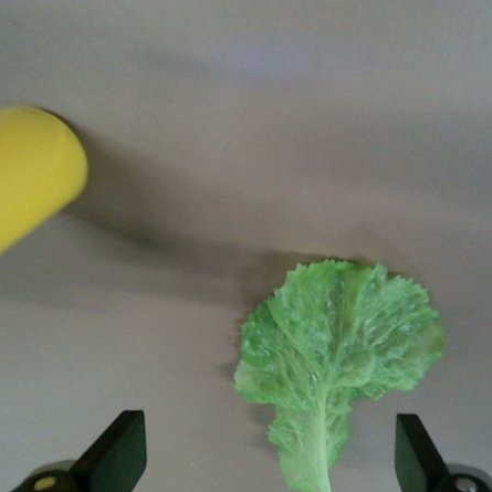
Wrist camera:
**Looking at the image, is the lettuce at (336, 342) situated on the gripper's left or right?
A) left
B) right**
B)

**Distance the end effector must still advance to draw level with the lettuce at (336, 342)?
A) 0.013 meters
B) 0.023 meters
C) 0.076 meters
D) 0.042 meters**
C)

